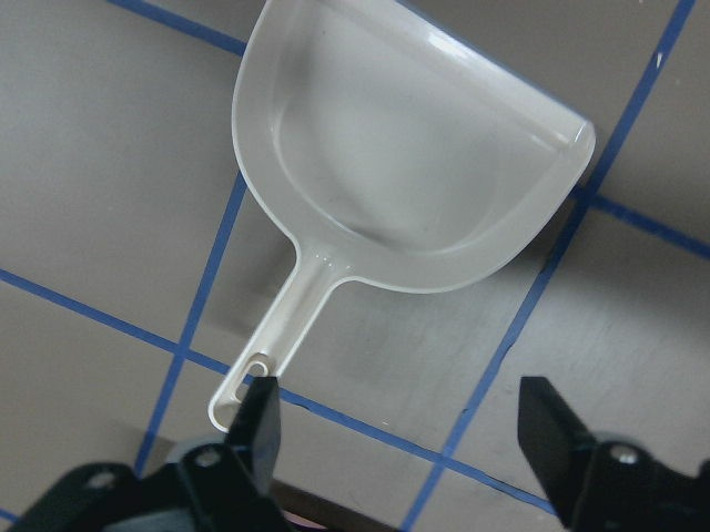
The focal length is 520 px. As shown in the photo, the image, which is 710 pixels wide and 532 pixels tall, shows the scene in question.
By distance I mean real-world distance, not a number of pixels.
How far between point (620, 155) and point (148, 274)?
1.208 ft

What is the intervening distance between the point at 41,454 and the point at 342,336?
301 millimetres

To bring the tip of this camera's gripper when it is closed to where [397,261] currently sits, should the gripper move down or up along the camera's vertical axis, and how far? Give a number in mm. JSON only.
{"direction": "up", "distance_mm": 42}

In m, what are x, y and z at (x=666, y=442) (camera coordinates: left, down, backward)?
(-0.246, 0.145, -0.420)

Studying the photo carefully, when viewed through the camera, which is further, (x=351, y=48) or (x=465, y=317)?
(x=465, y=317)

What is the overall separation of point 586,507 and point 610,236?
1.123 ft

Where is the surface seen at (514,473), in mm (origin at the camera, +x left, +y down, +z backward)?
(-127, 176, -437)

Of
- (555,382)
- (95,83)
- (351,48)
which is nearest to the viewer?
(351,48)

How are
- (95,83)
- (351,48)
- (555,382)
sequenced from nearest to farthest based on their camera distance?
1. (351,48)
2. (95,83)
3. (555,382)

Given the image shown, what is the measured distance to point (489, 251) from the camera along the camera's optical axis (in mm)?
367

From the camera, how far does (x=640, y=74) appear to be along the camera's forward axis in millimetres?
353

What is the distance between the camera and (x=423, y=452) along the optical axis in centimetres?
43.8

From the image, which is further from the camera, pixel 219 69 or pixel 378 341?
pixel 378 341

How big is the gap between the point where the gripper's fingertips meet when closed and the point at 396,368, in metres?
0.265

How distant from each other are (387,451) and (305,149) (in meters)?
0.258

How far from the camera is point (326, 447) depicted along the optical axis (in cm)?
44.3

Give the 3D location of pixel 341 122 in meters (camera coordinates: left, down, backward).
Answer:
(0.016, -0.102, -0.371)

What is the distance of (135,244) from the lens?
41.0cm

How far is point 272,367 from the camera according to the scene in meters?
0.340

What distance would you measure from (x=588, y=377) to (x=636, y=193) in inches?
5.78

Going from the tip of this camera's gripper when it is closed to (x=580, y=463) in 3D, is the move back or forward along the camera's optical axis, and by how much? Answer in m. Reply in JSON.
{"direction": "back", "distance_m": 0.049}

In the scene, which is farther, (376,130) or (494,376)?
(494,376)

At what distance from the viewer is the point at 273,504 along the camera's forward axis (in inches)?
3.22

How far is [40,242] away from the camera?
16.35 inches

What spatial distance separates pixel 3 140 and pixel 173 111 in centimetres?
13.8

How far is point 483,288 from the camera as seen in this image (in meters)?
0.399

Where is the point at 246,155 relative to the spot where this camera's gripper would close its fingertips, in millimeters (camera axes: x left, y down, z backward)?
(91, -113, -195)
